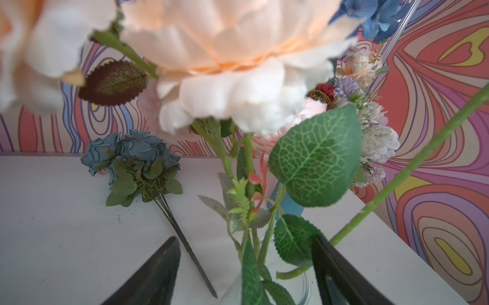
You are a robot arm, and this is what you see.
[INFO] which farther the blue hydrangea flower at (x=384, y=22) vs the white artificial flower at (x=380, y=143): the white artificial flower
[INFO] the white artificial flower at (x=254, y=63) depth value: 2 inches
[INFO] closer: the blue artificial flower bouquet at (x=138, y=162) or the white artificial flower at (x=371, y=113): the white artificial flower
